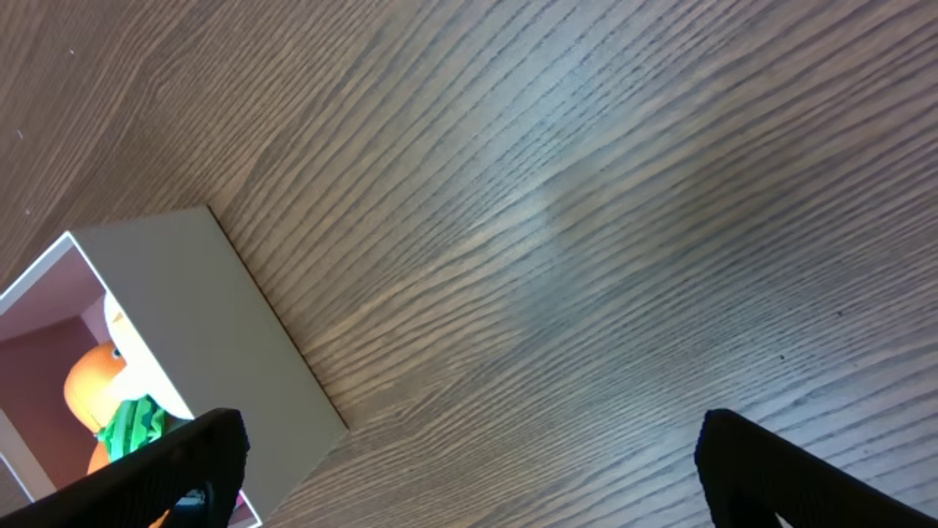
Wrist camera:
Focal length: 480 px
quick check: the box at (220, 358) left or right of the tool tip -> left
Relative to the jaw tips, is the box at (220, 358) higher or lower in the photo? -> higher
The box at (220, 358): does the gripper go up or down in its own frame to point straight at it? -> down
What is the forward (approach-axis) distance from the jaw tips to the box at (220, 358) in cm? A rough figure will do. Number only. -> 16
